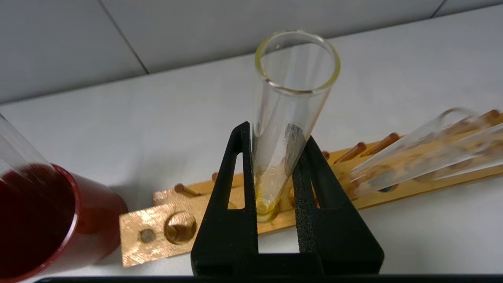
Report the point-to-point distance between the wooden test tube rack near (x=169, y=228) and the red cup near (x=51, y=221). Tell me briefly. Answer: Estimated: 142 millimetres.
